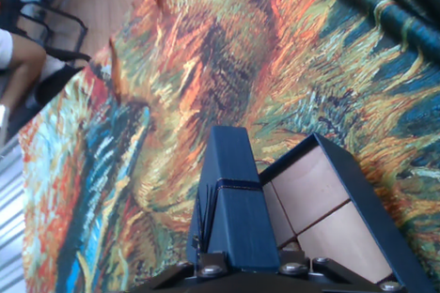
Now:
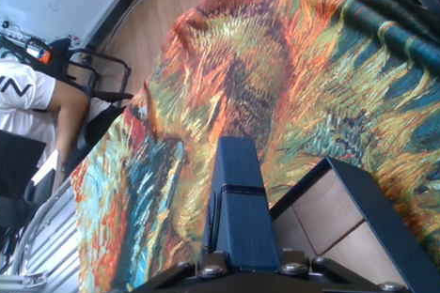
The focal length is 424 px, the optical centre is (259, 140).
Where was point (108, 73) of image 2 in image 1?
[62, 31]
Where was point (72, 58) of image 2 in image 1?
[24, 10]
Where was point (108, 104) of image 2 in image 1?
[62, 63]
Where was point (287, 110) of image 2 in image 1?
[268, 83]
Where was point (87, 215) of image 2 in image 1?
[36, 177]
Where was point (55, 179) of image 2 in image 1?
[0, 137]
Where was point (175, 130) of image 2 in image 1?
[141, 94]
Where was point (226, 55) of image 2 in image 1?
[204, 19]
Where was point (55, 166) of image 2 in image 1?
[0, 122]
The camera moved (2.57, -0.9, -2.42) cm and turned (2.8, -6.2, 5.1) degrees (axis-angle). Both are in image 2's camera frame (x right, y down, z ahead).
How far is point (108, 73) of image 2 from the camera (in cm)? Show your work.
In image 1: (62, 31)
Lens distortion: small
Corrected for the turn = (62, 31) rotated by (-2.8, 6.2, -5.1) degrees = (110, 72)
Disparity in x = 110 − 108 = 2 px, too small to triangulate
Depth ≈ 312.4 cm
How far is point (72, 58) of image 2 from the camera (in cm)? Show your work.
In image 1: (24, 10)
Lens distortion: small
Corrected for the turn = (24, 10) rotated by (-2.8, 6.2, -5.1) degrees = (74, 56)
Disparity in x = 74 − 72 = 2 px, too small to triangulate
Depth ≈ 312.0 cm
